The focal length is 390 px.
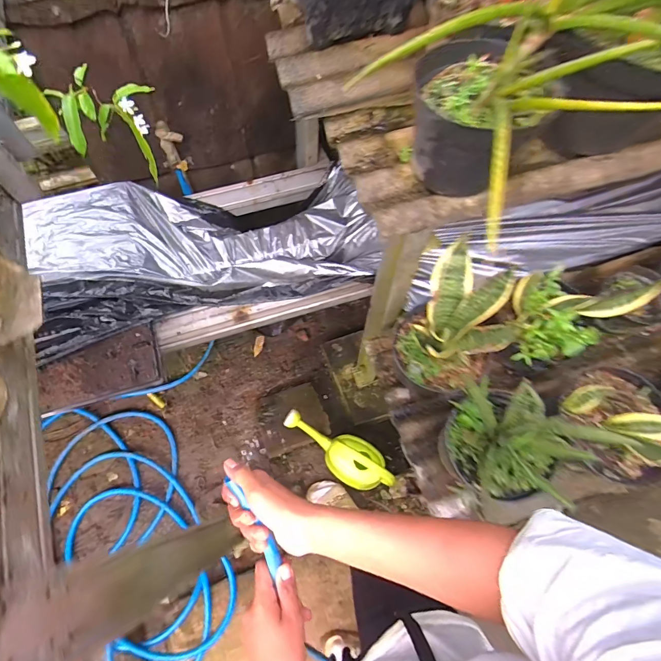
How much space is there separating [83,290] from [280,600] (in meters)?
0.71

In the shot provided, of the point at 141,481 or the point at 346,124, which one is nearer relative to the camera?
the point at 346,124

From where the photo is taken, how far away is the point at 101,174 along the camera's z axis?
983mm

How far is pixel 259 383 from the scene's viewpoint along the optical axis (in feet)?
4.76

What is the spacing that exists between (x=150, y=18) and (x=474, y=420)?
0.97 meters

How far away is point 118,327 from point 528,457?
800 millimetres

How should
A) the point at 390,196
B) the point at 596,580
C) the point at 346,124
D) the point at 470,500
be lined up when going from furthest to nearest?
1. the point at 470,500
2. the point at 346,124
3. the point at 390,196
4. the point at 596,580

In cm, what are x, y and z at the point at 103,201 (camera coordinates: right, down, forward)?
(-55.1, -31.3, 89.2)

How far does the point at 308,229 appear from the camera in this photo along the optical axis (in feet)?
3.05

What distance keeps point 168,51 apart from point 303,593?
147.6 centimetres

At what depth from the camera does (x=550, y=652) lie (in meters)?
0.29

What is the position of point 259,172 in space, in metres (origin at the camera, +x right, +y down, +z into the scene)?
(-0.218, -0.476, 1.148)

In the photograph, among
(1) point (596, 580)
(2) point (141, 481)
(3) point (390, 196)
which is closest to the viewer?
(1) point (596, 580)

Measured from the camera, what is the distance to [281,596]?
0.44m

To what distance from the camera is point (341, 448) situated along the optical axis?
4.109 ft

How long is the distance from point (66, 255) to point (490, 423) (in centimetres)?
94.0

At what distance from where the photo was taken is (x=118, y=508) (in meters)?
1.27

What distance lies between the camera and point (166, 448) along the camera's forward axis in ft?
4.43

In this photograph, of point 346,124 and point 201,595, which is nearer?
point 346,124

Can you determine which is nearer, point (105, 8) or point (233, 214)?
point (105, 8)

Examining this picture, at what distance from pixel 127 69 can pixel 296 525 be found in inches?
37.81

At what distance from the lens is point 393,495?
1.32 meters

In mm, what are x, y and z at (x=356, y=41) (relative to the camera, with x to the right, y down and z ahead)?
(42, -499, 669)
